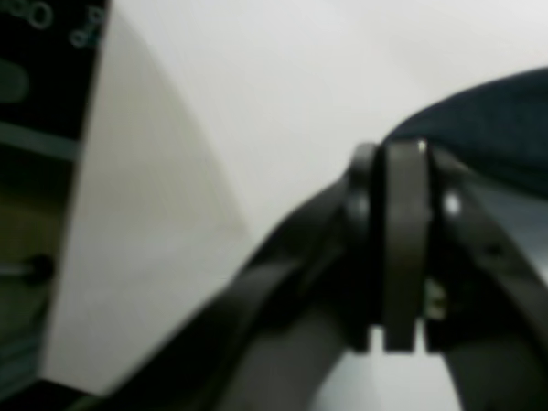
further back: the spot at column 30, row 287 or the spot at column 158, row 70 = spot at column 30, row 287
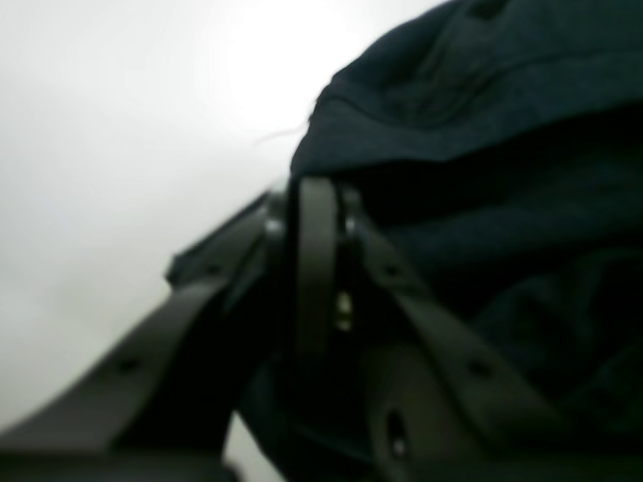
further back: the spot at column 554, row 246 or the spot at column 81, row 263 = spot at column 81, row 263
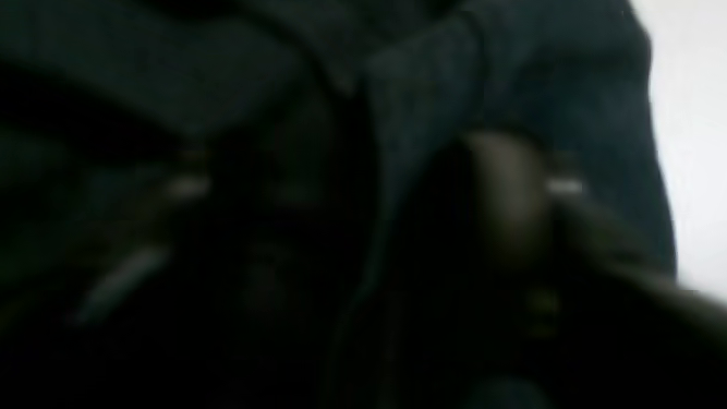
further back: the spot at column 285, row 83 or the spot at column 656, row 109 = spot at column 656, row 109
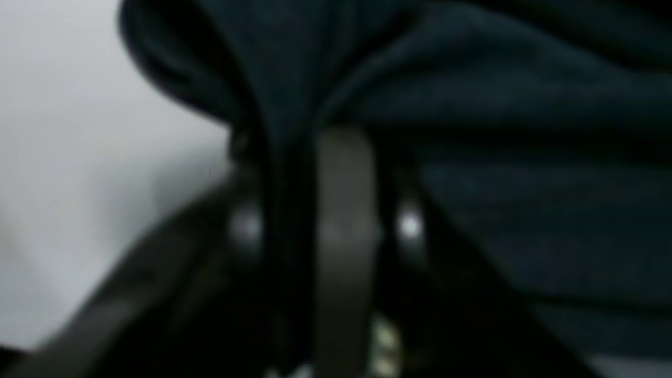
further back: the spot at column 576, row 84 or the spot at column 35, row 35 = spot at column 35, row 35
